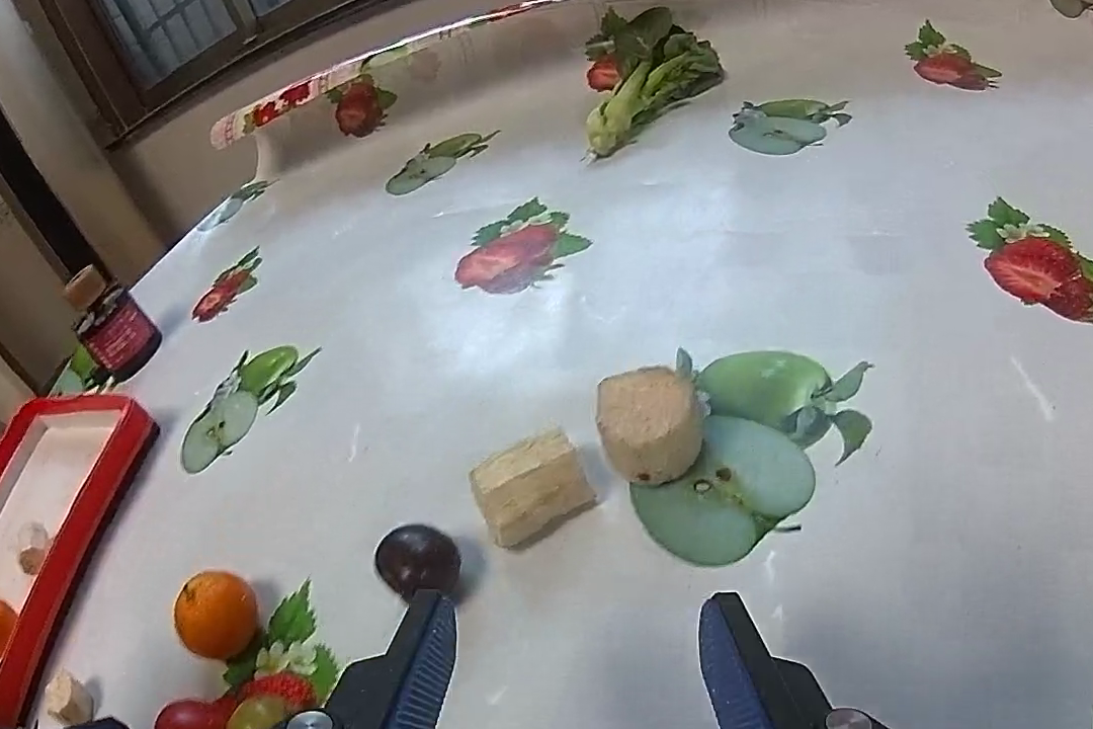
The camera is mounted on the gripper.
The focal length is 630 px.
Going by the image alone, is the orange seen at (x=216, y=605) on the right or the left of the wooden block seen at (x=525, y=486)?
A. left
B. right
A
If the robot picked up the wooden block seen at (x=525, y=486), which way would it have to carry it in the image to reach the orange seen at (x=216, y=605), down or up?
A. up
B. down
B
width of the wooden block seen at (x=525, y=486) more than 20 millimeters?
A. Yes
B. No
A
